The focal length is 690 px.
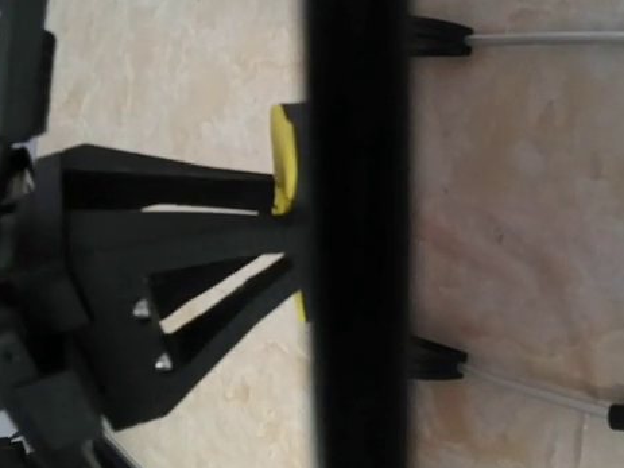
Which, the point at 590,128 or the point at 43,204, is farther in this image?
the point at 590,128

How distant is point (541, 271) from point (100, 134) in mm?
429

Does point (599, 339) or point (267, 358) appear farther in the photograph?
point (267, 358)

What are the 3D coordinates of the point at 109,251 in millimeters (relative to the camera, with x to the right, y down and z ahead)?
(-52, 4, 173)

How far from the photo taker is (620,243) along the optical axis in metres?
0.259

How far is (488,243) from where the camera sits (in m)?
0.307

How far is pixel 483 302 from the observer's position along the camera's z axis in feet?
1.021

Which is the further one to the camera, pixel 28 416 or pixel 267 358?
pixel 267 358

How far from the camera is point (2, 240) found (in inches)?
6.96

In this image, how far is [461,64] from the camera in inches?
12.16

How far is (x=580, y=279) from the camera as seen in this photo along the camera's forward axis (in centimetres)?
27.4

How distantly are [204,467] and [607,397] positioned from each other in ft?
1.111

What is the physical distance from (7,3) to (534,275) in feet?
0.760

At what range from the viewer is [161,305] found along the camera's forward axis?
231 mm

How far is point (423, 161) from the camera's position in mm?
331

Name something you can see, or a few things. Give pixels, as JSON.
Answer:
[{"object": "black bar", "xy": [353, 256]}]

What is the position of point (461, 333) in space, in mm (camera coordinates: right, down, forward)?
(71, 48, 321)
